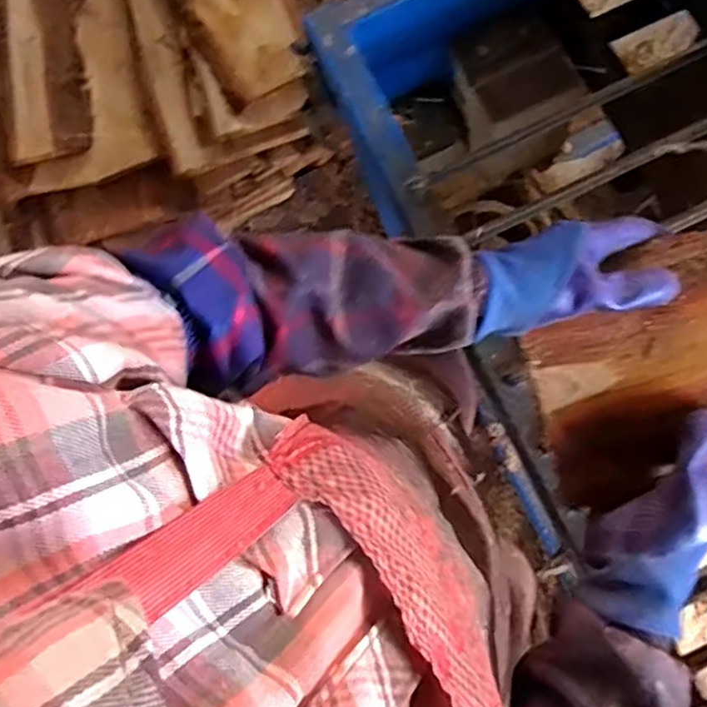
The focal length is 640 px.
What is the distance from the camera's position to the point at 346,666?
241mm

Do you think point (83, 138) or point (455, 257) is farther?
point (83, 138)

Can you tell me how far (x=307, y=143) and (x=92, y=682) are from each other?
1068 millimetres

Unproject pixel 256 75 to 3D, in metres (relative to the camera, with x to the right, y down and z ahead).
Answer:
(-0.155, -0.446, 0.989)

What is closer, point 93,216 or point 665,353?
point 665,353

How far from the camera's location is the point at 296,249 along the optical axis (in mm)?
416

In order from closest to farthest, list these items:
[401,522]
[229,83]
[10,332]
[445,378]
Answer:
1. [10,332]
2. [401,522]
3. [445,378]
4. [229,83]

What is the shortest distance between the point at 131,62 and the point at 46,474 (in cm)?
114.0

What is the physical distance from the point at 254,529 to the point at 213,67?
96.4cm

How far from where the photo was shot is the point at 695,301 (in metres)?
0.443

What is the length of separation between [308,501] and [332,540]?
0.017 m

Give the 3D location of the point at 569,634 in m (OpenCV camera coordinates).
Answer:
(0.135, 0.172, 0.413)

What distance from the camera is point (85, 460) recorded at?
0.196 m

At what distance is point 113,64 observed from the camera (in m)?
1.123

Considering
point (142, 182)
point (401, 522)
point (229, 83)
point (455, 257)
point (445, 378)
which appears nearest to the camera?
point (401, 522)

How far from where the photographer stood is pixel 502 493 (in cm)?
135.6

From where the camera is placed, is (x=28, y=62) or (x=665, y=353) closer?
(x=665, y=353)

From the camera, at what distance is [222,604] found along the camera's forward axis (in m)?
0.221

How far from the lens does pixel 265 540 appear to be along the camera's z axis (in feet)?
0.786

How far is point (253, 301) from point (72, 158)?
0.876 metres

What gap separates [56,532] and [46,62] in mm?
1145

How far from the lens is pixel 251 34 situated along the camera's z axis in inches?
39.96

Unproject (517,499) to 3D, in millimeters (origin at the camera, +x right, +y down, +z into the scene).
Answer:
(342, 295, 1346)
